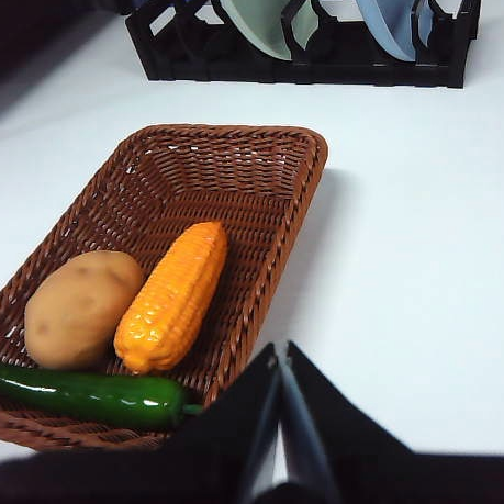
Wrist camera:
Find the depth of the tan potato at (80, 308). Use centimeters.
about 32.5 centimeters
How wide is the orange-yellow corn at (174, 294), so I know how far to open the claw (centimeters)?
about 4.6 centimeters
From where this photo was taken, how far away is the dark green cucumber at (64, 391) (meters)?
about 0.308 meters
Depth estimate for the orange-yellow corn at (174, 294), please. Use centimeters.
about 32.4 centimeters
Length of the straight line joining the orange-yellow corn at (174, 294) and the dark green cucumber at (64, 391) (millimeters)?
about 88 millimeters
